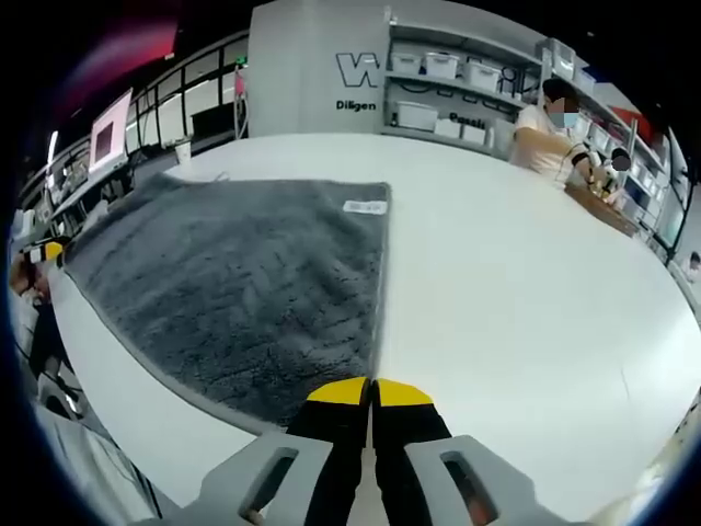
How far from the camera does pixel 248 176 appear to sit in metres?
0.399

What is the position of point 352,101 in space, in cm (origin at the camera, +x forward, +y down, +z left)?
(212.0, -195.8, 10.7)

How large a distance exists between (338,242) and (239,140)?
1166mm

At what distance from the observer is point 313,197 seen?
301mm

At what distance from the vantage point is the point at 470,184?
1.366 ft

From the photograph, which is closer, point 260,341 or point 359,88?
point 260,341

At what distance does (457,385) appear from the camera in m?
0.119

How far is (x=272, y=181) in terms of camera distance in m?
0.363

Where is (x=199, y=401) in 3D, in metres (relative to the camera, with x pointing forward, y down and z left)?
(0.096, 0.075, 0.095)

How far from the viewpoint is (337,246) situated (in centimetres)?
21.3

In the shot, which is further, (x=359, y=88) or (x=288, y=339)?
(x=359, y=88)

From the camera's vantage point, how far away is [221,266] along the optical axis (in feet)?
0.608

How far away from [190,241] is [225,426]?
0.217m

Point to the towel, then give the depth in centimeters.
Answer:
(241,285), 16.9 centimeters

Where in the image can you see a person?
(549, 132)

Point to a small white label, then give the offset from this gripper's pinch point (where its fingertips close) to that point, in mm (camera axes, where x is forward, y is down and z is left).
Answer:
(365, 205), offset (157, -141, 7)

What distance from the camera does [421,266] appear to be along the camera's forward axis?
20.0 centimetres

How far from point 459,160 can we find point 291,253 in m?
0.646

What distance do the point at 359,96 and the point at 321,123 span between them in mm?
557

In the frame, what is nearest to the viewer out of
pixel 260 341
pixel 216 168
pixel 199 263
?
pixel 260 341
